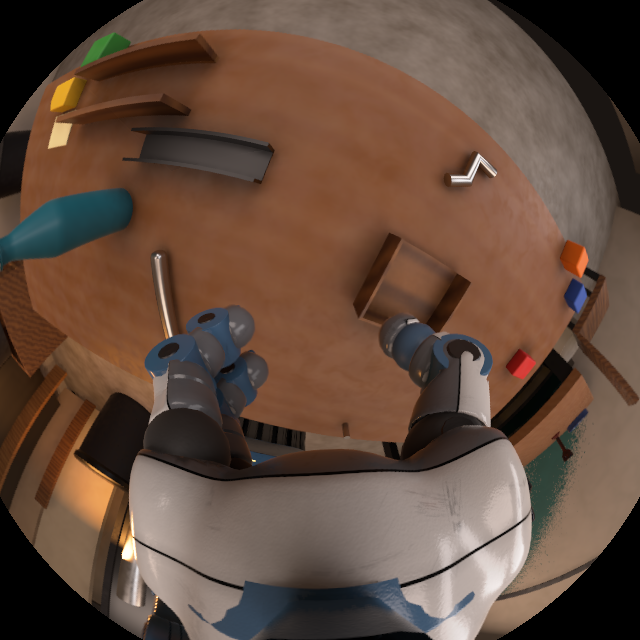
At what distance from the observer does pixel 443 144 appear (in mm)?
155

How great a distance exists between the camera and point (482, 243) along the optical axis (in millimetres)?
212

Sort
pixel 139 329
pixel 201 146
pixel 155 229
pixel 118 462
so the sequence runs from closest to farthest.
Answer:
pixel 201 146
pixel 155 229
pixel 139 329
pixel 118 462

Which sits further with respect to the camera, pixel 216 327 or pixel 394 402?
pixel 394 402

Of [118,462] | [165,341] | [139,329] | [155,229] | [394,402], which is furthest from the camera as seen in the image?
[118,462]

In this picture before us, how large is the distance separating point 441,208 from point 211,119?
10.22 inches

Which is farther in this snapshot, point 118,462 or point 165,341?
point 118,462

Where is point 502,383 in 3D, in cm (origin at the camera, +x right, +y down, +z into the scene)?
(41.3, 14.4, 36.3)

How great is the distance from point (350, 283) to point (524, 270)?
0.28 m

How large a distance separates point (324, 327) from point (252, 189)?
0.17 meters

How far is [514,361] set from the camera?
312mm

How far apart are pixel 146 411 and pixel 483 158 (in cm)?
277.0

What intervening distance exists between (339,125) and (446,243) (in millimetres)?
171

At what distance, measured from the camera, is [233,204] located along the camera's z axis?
187mm

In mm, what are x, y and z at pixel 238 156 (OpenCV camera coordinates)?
(-78, -155, 159)

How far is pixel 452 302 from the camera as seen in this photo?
0.737 feet

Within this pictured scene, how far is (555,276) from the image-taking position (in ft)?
0.76

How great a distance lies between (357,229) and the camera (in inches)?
8.14

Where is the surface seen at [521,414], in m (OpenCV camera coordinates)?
(2.216, 1.039, 1.537)

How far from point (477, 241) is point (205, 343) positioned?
29.3 cm

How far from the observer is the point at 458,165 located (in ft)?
0.54

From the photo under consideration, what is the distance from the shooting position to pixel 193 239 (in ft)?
0.66

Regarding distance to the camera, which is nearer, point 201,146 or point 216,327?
point 216,327
